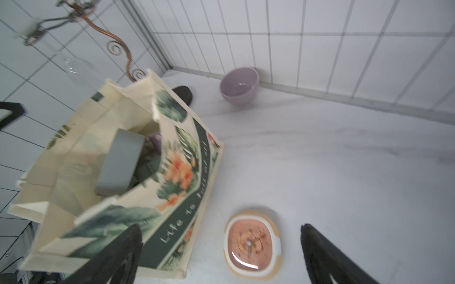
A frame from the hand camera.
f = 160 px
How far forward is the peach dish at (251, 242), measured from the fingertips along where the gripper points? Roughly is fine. 118 millimeters
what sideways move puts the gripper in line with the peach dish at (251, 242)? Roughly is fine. 51 millimeters to the right
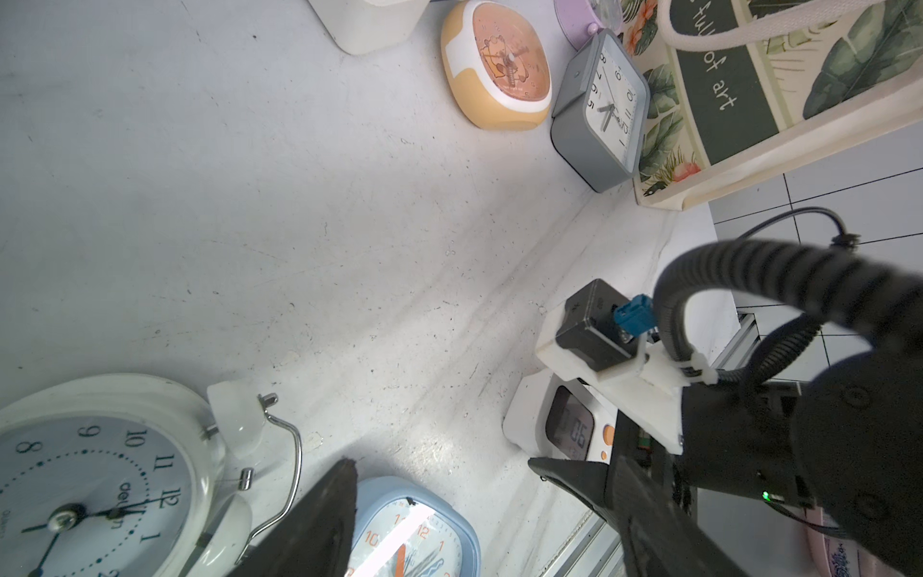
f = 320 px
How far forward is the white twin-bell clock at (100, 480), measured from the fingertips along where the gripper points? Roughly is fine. 10 millimeters
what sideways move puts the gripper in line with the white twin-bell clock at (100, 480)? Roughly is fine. 130 millimeters to the left
